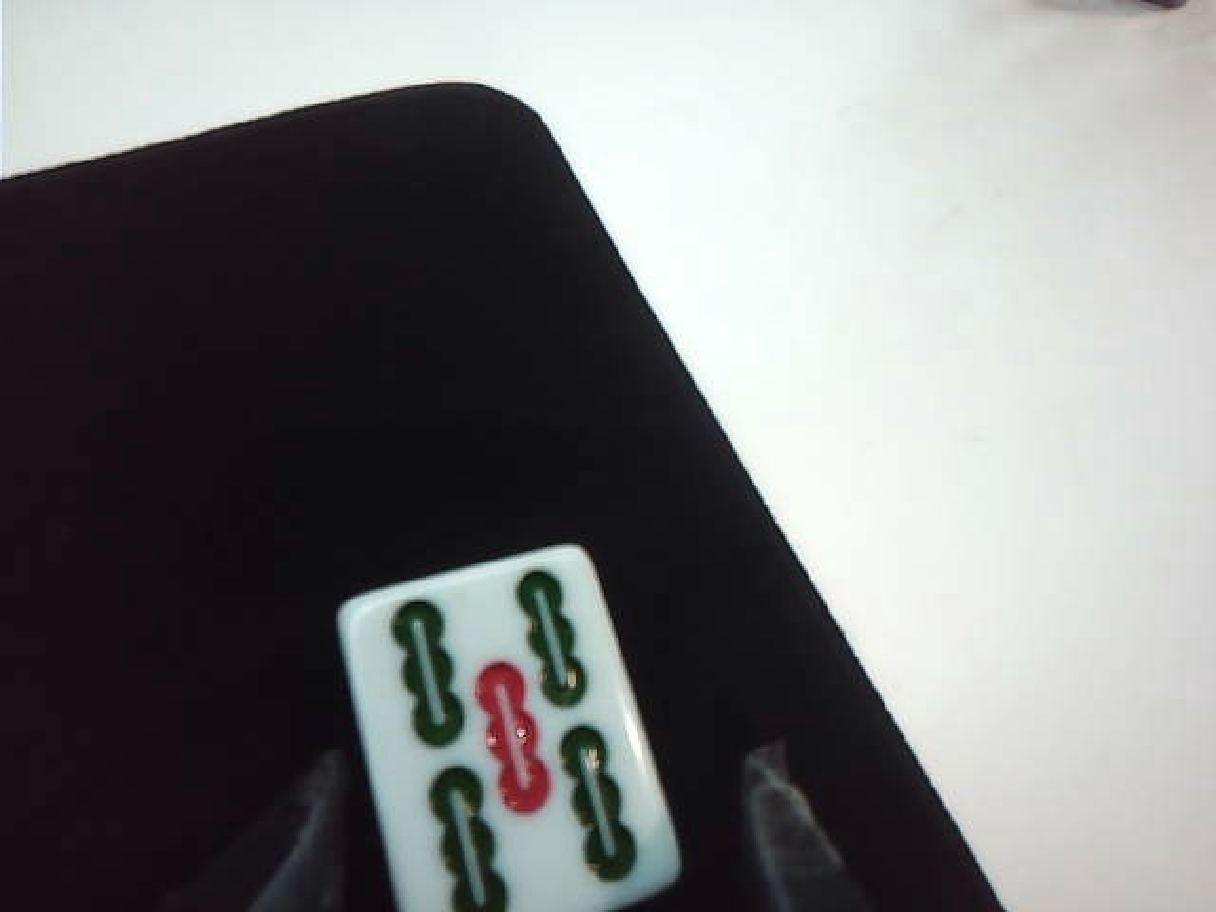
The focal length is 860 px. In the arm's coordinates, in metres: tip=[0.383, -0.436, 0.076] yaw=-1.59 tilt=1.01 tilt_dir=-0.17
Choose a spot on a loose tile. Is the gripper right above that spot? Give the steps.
Loose tile: at (508, 738)
Going straight down, the gripper lands at: (528, 811)
Gap right in the image ≈ -0.003 m
Gap up in the image ≈ 0.008 m
Image right, in the arm's axes = (cos(yaw), sin(yaw)) = (cos(-1.59), sin(-1.59)) = (-0.019, -1.000)
Image up, in the arm's axes = (-sin(yaw), cos(yaw)) = (1.000, -0.019)
Move = gap right · image right + gap up · image up = -0.003 · (-0.019, -1.000) + 0.008 · (1.000, -0.019) = (0.008, 0.003) m
Target = tip + move = (0.383, -0.436) + (0.008, 0.003) = (0.391, -0.433) m
Length of the move = √(0.008² + 0.003²) = 0.009 m
Lined up (within 0.02 m)? 0.009 < 0.02, so yes
